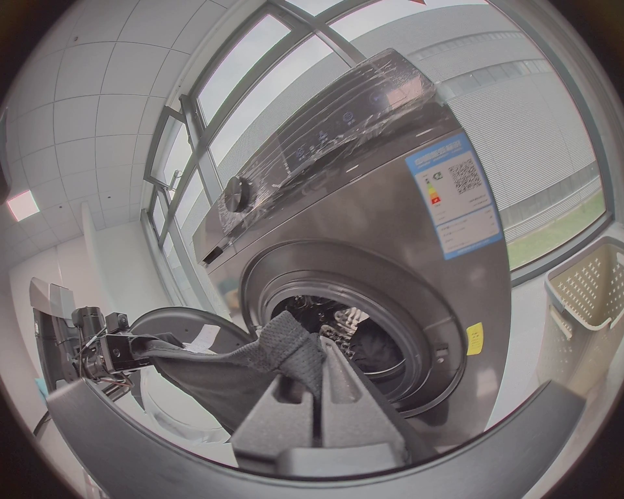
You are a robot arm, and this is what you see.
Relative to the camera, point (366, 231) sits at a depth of 17.7 cm.
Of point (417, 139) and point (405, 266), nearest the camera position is point (417, 139).
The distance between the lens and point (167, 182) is 188.2 cm.
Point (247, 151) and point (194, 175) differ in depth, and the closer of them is point (247, 151).
